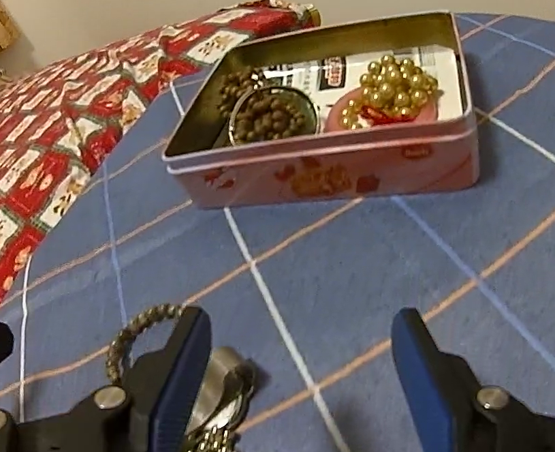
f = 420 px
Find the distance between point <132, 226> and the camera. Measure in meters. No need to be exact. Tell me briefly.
Approximately 0.31 meters.

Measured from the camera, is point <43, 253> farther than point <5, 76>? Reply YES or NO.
NO.

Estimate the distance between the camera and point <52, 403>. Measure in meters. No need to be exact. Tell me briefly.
Approximately 0.22 meters.

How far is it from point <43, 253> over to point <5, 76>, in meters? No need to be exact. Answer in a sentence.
That's roughly 1.69 meters.

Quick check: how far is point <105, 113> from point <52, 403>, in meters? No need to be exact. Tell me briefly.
Around 0.37 meters.

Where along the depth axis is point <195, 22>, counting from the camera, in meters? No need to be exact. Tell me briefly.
Estimated at 0.66 meters.

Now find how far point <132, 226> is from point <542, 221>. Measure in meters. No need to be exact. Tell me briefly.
Best guess: 0.28 meters.

